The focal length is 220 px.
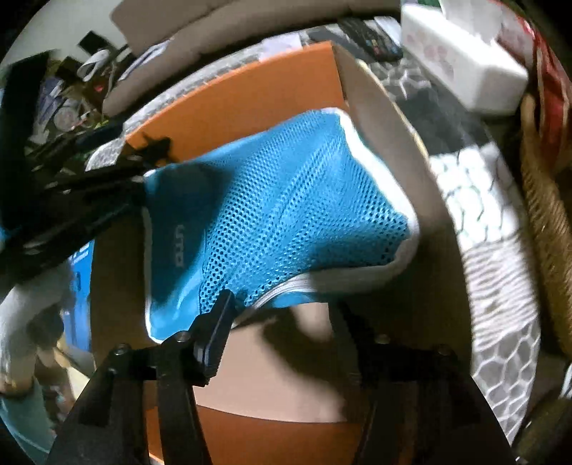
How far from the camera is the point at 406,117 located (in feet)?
0.590

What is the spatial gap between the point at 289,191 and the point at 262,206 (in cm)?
2.2

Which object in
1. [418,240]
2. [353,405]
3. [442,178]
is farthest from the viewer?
[442,178]

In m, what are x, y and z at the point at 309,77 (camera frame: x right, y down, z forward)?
(0.025, -0.139, 0.154)

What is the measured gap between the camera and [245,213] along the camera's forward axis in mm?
158

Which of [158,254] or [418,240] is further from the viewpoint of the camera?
[158,254]

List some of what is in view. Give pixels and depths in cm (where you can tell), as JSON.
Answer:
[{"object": "orange box", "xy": [232, 97], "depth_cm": 16.9}, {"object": "blue mesh pouch", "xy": [279, 207]}]

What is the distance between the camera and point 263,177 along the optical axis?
0.164 m

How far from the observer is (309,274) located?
12.3 centimetres

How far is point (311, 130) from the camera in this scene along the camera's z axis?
163 millimetres

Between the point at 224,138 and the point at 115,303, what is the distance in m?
0.204

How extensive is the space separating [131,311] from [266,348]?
0.137 metres

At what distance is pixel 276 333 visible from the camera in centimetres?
16.9

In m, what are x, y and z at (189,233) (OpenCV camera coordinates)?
(-0.077, -0.004, 0.175)

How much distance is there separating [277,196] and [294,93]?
105mm

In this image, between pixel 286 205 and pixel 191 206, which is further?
pixel 191 206

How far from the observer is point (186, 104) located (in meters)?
0.167

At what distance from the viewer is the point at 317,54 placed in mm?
131
